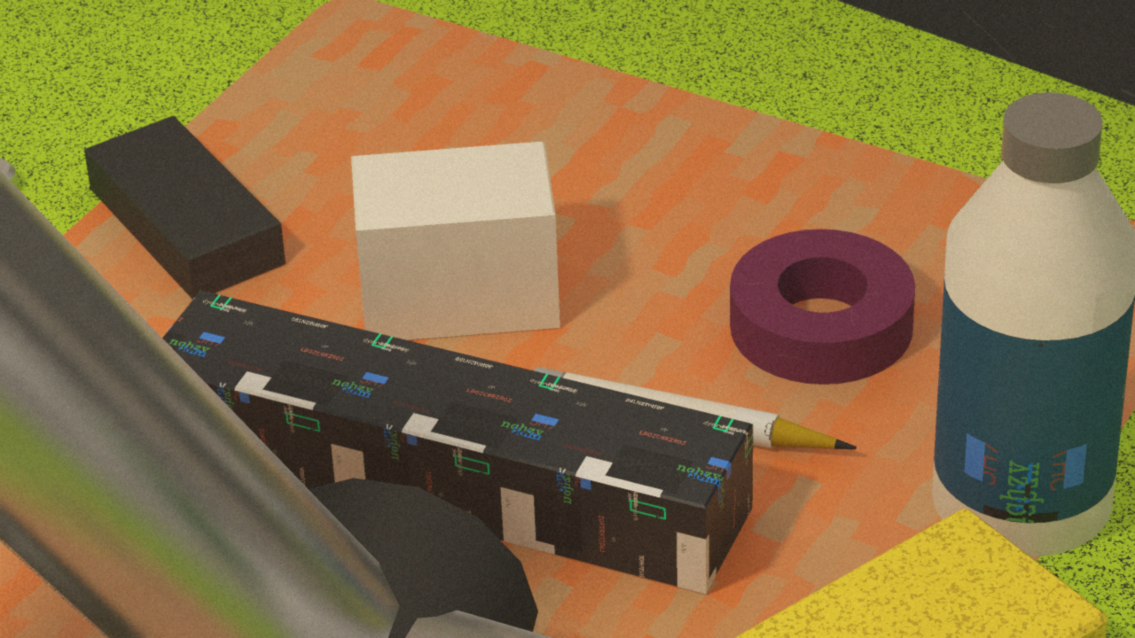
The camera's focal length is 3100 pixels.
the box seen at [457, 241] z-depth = 109.2 centimetres
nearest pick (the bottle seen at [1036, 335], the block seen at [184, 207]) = The bottle
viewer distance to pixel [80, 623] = 100.9 centimetres
